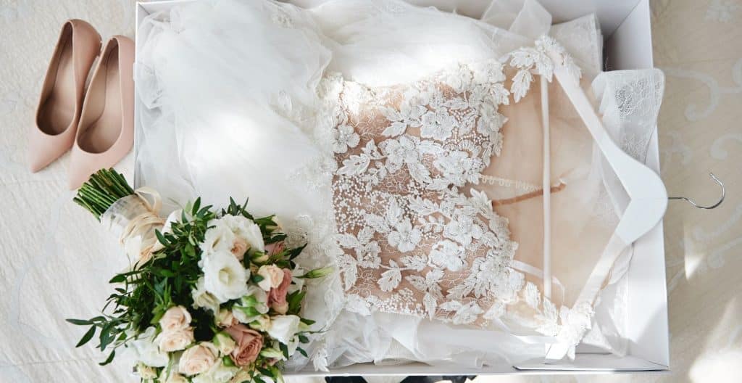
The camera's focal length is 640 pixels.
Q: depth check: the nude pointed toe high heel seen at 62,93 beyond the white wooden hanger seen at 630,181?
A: yes
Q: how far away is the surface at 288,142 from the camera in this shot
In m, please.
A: 0.818 m
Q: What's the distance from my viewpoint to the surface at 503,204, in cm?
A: 84.8 cm
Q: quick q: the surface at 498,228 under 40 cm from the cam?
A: no
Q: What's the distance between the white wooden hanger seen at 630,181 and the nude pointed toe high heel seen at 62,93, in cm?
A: 88.6 cm
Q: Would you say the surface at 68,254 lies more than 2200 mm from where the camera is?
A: no
